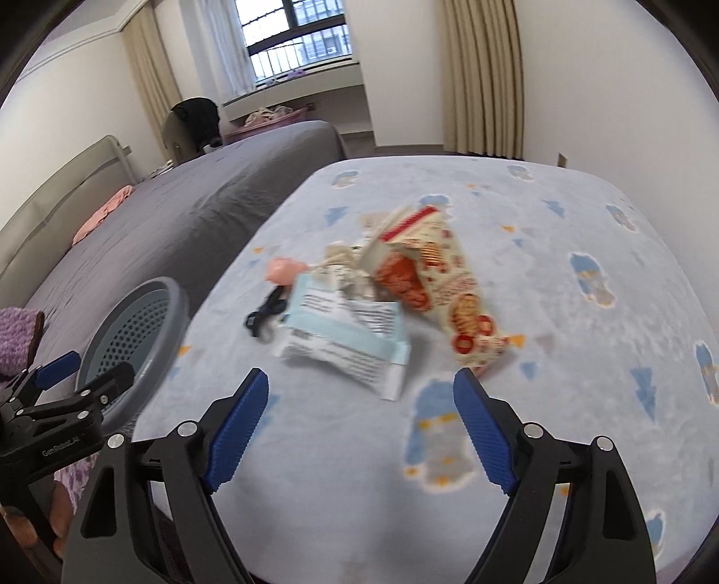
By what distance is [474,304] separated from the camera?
0.177 meters

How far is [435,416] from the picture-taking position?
0.594 feet

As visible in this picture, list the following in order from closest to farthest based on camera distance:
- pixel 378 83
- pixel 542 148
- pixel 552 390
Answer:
pixel 552 390, pixel 542 148, pixel 378 83

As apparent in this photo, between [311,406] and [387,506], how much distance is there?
0.096m

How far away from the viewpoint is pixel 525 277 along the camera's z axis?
0.818ft

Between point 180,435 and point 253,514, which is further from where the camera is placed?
point 253,514

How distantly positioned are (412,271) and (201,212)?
0.576 metres

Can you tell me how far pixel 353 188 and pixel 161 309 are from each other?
0.401 meters

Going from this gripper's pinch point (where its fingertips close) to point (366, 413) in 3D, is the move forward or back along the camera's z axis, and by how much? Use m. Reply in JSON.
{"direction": "forward", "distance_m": 0.063}

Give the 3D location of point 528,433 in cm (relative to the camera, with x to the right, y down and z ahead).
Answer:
(5.1, 3.9, 6.7)

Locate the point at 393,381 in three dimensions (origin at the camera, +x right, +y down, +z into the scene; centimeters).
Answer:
(2.4, 5.5, 19.9)

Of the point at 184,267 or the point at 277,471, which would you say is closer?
the point at 277,471

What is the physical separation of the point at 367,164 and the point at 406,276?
429 millimetres

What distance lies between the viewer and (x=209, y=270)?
22.35 inches

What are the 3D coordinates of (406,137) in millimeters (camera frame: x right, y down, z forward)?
(327, -1218, 1698)

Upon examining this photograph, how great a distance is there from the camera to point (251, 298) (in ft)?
0.991

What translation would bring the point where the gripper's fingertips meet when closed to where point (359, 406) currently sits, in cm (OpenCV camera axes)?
(-0.2, 3.8, 6.8)

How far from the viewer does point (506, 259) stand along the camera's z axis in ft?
0.889

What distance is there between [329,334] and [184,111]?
213.0 cm

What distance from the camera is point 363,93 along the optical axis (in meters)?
1.870

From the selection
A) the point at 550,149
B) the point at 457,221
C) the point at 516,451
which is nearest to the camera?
the point at 516,451

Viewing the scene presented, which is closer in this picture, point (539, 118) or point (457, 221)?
point (457, 221)

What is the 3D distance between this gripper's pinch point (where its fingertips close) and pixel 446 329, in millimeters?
81

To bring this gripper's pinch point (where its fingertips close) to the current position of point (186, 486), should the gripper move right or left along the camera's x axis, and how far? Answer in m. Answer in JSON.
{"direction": "left", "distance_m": 0.044}

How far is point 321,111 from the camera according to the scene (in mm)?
2127

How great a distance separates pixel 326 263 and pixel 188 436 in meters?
0.215

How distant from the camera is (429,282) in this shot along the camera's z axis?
17.7 centimetres
